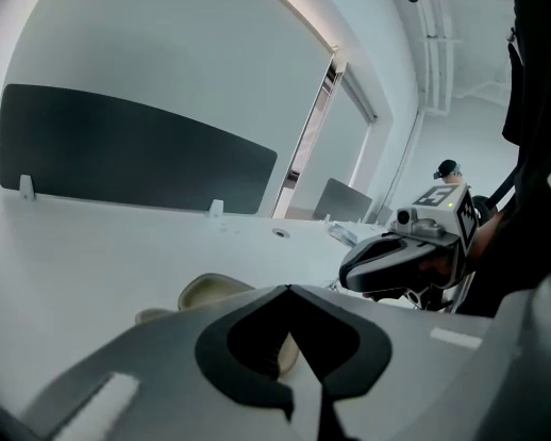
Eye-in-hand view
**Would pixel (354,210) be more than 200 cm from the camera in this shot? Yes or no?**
No

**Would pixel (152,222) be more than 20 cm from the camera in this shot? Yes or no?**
Yes

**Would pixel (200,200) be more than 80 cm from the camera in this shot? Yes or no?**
No

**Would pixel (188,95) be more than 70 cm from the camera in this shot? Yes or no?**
No

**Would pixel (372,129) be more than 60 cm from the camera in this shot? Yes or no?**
Yes

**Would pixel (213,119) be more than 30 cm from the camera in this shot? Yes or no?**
Yes

